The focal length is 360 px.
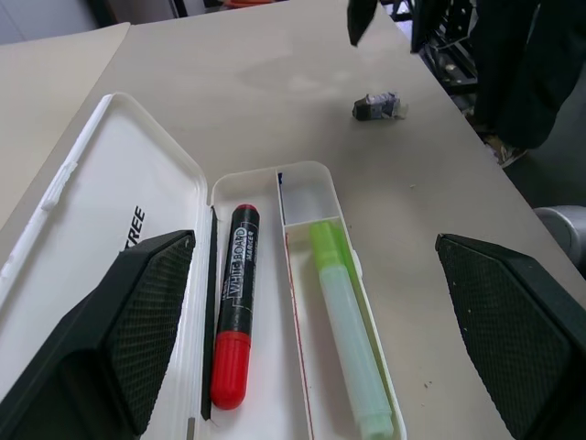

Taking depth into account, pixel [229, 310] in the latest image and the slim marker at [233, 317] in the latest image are 0.005 m apart.
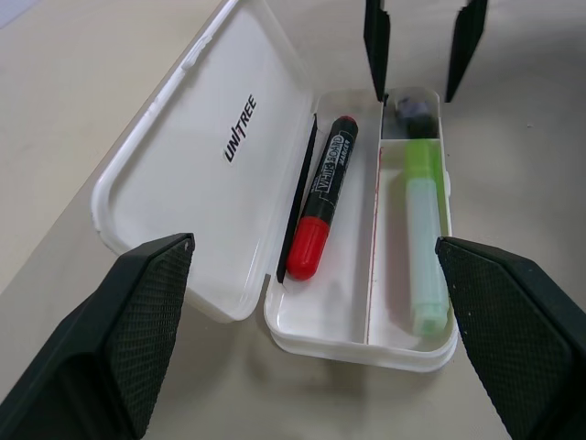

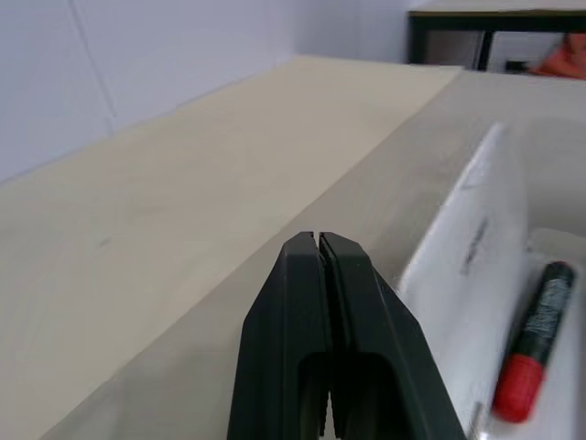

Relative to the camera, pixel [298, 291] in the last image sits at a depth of 0.067 m.
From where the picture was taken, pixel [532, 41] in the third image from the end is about 0.915 m away.
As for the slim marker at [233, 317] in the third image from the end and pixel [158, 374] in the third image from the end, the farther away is the slim marker at [233, 317] in the third image from the end.
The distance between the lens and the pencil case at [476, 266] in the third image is 0.196 m.
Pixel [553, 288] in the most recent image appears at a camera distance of 0.216 m.
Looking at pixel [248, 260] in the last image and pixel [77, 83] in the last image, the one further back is pixel [77, 83] in the last image.
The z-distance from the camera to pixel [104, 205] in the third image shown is 0.381 m.
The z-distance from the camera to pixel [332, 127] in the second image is 0.251 m.
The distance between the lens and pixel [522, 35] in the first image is 0.946 m.
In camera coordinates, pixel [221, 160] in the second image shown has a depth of 0.182 m.
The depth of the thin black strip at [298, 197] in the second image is 0.217 m.
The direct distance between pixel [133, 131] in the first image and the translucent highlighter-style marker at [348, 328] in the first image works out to 0.168 m.
